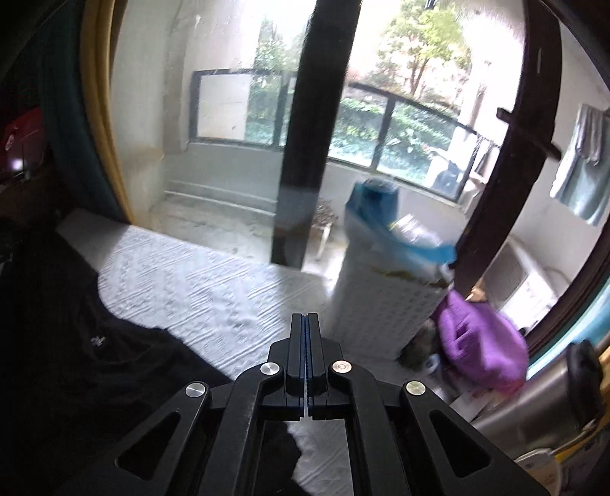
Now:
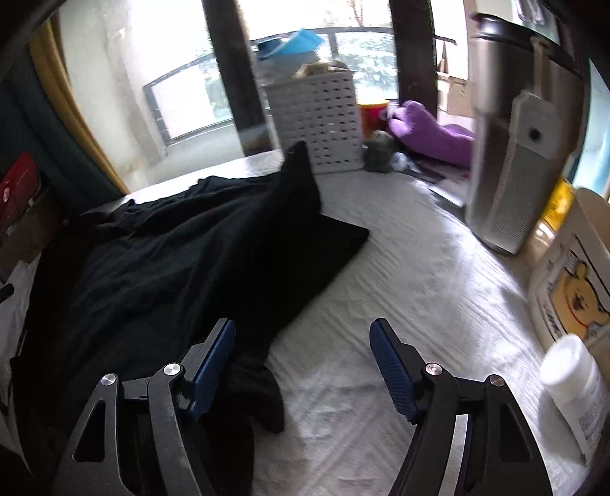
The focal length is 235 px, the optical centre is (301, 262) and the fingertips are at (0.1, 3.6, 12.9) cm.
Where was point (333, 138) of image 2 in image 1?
[388, 335]
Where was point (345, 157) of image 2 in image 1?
[386, 349]
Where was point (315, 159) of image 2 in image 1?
[359, 341]
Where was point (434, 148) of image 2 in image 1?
[469, 371]
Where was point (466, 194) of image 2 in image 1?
[469, 417]
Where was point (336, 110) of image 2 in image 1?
[407, 318]
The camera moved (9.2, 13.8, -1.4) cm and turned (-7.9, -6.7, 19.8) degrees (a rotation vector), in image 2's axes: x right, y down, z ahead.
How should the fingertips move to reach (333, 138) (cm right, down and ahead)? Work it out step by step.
In image 1: (388, 335)
Lens distortion: too large to triangulate
Estimated depth ≈ 22.4 cm
Right of the camera ≈ 3.3 cm
Down from the camera ≈ -13.2 cm
Offset = (right, down, depth) − fingertips = (3.3, -13.2, 22.4) − (0.1, 3.6, 12.9) = (3.2, -16.8, 9.5) cm
Between the fingers? no
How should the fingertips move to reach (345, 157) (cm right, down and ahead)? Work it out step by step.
In image 1: (386, 349)
Lens distortion: too large to triangulate
Estimated depth ≈ 24.0 cm
Right of the camera ≈ 4.8 cm
Down from the camera ≈ -11.6 cm
Offset = (right, down, depth) − fingertips = (4.8, -11.6, 24.0) − (0.1, 3.6, 12.9) = (4.7, -15.2, 11.1) cm
Between the fingers? no
